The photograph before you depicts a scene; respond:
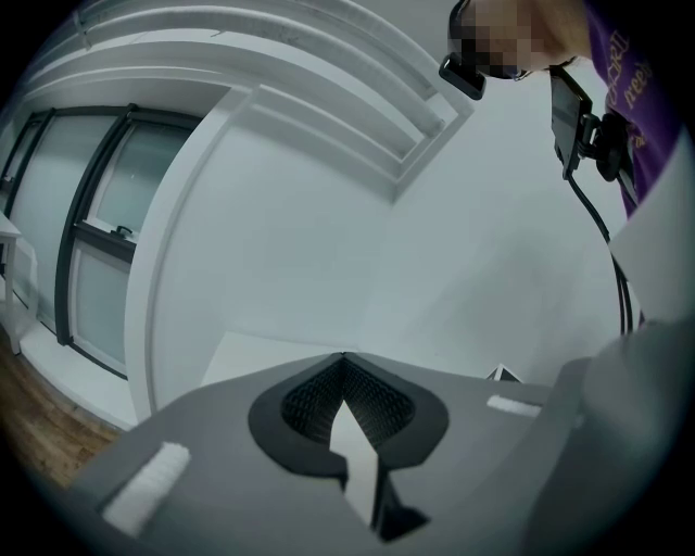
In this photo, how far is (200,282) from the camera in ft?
1.61

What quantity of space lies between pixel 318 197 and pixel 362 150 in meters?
0.41

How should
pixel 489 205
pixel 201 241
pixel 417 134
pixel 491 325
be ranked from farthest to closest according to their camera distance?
1. pixel 417 134
2. pixel 201 241
3. pixel 489 205
4. pixel 491 325

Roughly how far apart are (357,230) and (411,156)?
0.63 meters

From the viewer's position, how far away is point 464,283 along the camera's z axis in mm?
451

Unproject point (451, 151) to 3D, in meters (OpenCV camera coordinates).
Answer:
(0.510, -0.602, 0.596)

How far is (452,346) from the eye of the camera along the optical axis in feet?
1.39

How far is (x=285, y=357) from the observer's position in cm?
49.4

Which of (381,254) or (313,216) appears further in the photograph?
(381,254)

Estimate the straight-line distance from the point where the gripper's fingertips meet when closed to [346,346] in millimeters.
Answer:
722

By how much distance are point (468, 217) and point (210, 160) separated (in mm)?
1019

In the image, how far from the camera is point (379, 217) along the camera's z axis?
0.84 m

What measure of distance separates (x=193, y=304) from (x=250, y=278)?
244 millimetres

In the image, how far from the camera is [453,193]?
0.56 metres

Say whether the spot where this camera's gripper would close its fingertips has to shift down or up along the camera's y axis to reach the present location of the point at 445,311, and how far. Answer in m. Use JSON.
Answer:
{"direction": "down", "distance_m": 0.062}

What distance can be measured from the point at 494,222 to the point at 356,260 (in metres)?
0.58

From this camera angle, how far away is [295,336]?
66.2cm

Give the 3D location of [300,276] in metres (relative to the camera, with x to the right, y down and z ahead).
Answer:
(-0.187, 0.002, 0.664)

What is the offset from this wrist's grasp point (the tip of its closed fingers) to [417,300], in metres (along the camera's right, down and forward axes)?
(0.265, 0.039, 0.477)

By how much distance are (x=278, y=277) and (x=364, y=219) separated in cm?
49.0

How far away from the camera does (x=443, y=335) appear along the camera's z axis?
46.1 cm

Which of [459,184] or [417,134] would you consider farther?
[417,134]

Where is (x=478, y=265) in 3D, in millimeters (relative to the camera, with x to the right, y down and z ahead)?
(411, -32, 426)

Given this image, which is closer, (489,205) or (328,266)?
(489,205)

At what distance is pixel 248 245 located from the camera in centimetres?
56.7

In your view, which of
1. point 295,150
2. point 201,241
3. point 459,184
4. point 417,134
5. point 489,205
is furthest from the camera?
point 417,134

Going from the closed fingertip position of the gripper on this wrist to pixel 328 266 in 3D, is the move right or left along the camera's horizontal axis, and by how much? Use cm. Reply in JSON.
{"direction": "left", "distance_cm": 8.3}
